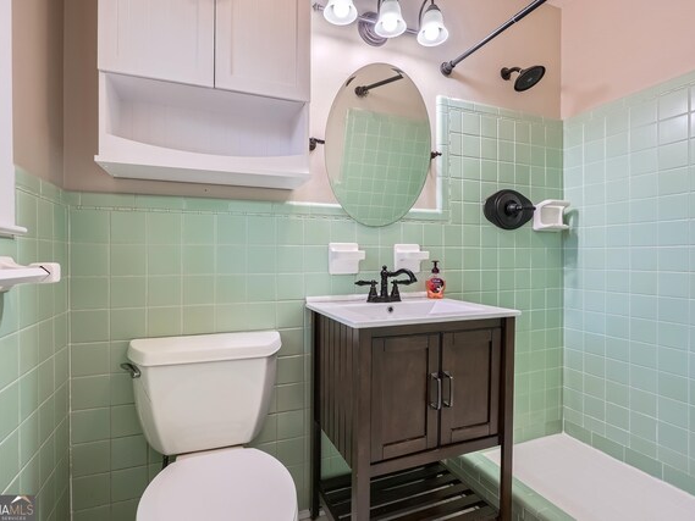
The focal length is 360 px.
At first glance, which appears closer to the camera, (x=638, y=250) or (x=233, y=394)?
(x=233, y=394)

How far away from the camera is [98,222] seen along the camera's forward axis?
1.23m

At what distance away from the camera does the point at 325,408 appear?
1.34 metres

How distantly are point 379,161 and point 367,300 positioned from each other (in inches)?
25.9

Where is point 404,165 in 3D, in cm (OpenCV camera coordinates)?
(27, -45, 170)

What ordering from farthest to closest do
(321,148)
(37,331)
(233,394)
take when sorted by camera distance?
1. (321,148)
2. (233,394)
3. (37,331)

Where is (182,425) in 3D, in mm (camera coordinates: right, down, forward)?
(-523, 523, 1135)

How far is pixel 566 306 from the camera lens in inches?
78.6

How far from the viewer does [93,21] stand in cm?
122

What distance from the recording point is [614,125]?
5.78 ft

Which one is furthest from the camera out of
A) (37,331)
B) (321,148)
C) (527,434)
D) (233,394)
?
(527,434)

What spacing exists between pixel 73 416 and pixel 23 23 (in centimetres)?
119

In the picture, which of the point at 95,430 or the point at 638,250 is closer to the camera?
the point at 95,430

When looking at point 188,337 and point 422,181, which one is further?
point 422,181

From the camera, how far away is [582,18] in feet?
6.35

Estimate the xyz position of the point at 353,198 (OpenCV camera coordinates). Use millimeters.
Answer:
(27, -276, 1584)

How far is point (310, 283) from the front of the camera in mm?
1492

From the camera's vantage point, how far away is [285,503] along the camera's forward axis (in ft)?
2.98

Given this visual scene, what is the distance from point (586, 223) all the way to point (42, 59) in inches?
92.4

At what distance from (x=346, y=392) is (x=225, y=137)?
3.34 ft

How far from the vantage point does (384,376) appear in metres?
1.11

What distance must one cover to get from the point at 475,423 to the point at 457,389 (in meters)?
0.16

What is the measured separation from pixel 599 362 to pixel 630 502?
609 millimetres
